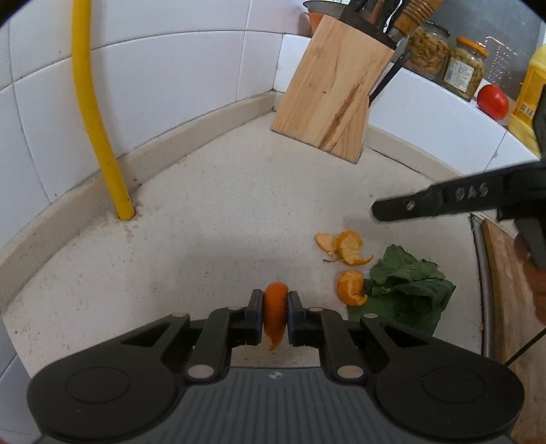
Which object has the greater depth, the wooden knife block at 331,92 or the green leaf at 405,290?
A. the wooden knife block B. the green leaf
A. the wooden knife block
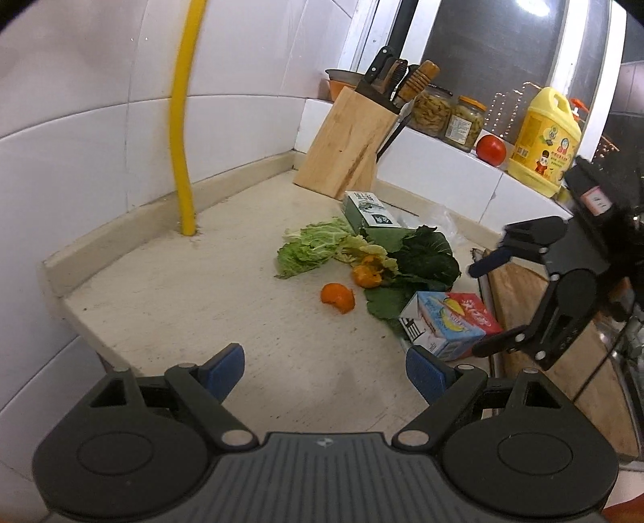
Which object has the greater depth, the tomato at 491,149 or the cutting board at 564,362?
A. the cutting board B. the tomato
B. the tomato
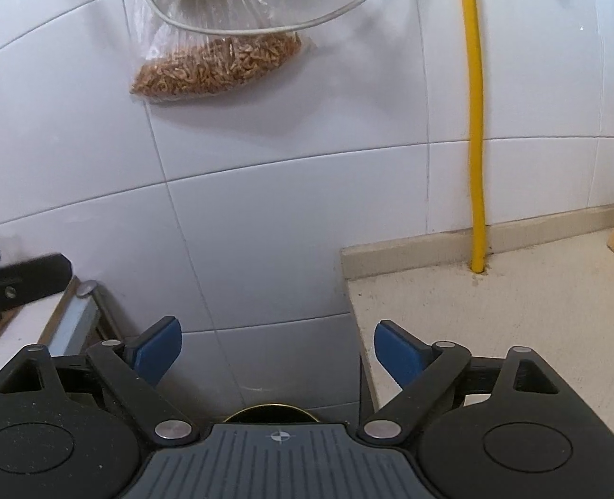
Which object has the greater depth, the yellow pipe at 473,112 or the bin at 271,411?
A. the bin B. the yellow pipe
A. the bin
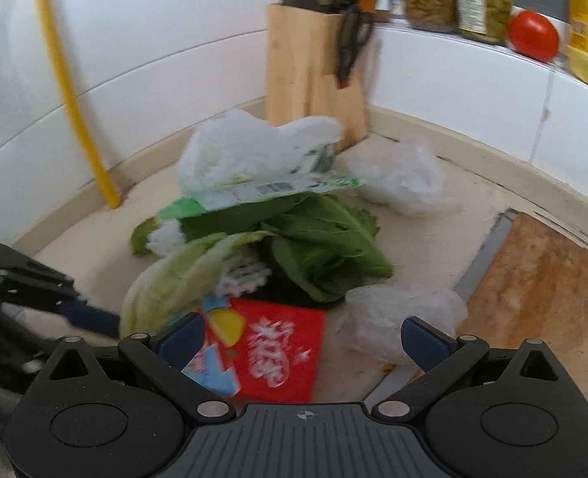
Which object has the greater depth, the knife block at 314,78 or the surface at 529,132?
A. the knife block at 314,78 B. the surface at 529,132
A. the knife block at 314,78
